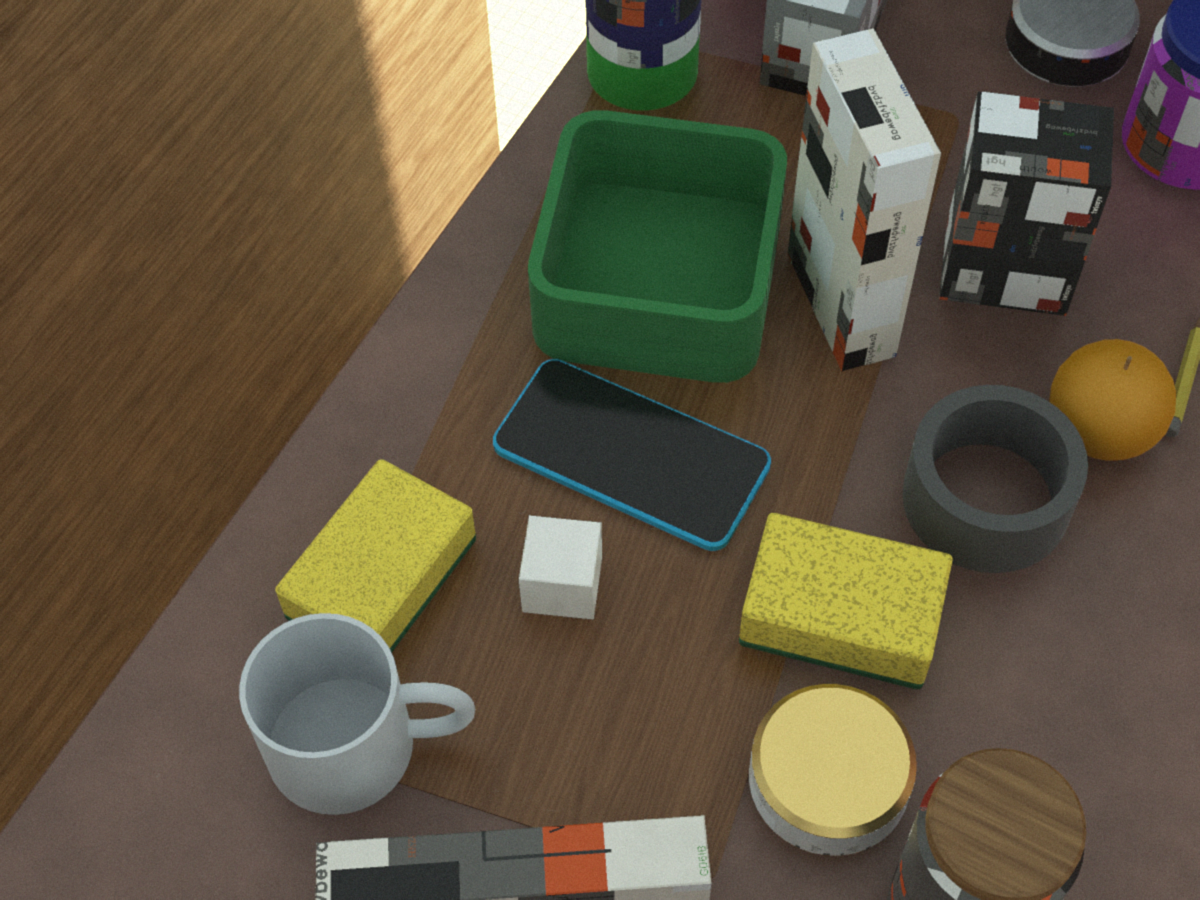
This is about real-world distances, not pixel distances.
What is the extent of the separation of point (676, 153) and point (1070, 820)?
0.512m

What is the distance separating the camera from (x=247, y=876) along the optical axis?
93.3 cm

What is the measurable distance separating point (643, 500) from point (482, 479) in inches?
3.82

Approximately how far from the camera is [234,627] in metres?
1.009

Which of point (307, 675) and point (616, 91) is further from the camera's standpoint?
point (616, 91)

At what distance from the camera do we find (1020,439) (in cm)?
105.0

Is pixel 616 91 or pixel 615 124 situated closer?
pixel 615 124

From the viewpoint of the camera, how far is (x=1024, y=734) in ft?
3.179

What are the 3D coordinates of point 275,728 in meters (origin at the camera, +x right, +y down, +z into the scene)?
(-0.176, 0.151, 0.971)

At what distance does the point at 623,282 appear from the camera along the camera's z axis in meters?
1.129

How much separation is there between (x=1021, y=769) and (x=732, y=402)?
1.115ft

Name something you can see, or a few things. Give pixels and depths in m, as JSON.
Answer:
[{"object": "sponge", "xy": [845, 600], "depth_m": 0.968}, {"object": "can", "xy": [1072, 39], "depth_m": 1.193}]

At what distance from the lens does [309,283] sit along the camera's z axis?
5.688 feet

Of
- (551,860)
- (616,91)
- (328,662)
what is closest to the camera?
(551,860)

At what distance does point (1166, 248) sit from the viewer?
114.3cm

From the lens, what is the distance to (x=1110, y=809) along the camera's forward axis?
3.104 ft

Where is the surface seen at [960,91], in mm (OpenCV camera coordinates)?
(244, -243, 1216)

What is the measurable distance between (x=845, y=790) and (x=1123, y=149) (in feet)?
1.679
